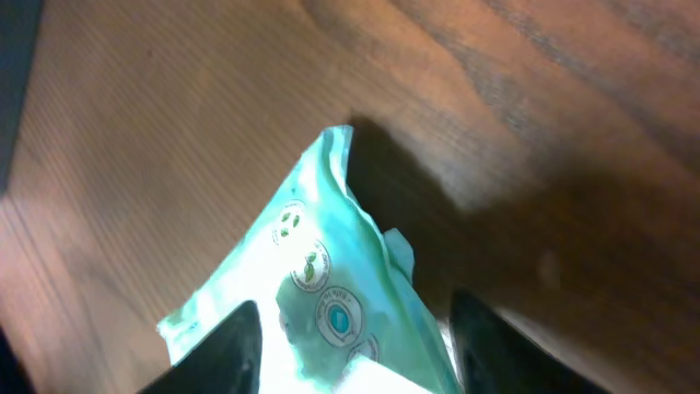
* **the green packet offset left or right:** 0.6 cm left
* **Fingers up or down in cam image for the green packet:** Up
